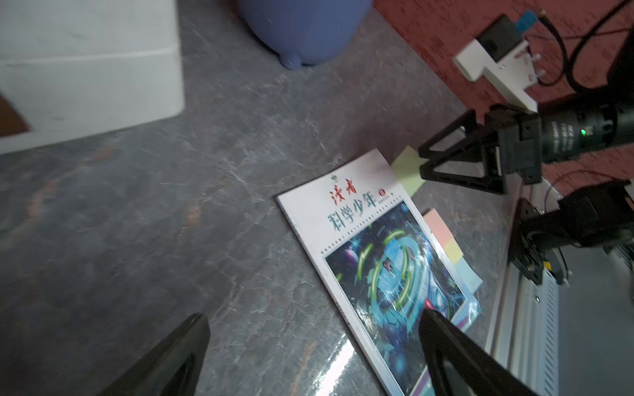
**Question:** Between the pale green sticky note at (406, 171) and the surface at (433, 358), what's closest to the camera?
a) the pale green sticky note at (406, 171)
b) the surface at (433, 358)
**Answer:** b

**Question:** Estimate the camera's range to the surface at (394, 75).
a) 52.9 cm
b) 85.1 cm
**Answer:** a

**Question:** Give me the range from the camera to the surface at (307, 86).
a) 18.0 cm
b) 38.2 cm
**Answer:** b

**Question:** Relative to the surface at (223, 199), how far back does the surface at (330, 71) sit?
a) 11.3 cm
b) 4.1 cm
c) 6.8 cm
d) 18.6 cm
**Answer:** d

**Question:** How far away does the surface at (333, 373) sit from the point where this was shot?
a) 43.2 cm
b) 87.2 cm
c) 21.4 cm
**Answer:** c

